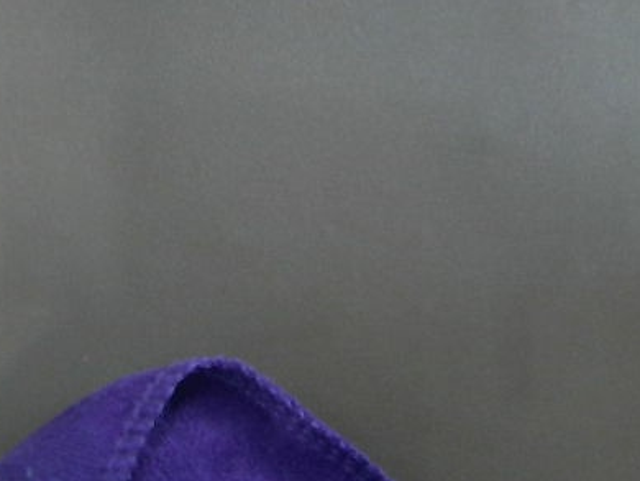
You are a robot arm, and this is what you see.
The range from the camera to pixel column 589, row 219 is nineteen centimetres.
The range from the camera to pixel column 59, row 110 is nineteen centimetres.
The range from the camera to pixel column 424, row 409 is nineteen centimetres.
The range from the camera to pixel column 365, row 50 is nineteen centimetres.
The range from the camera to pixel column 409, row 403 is nineteen centimetres.
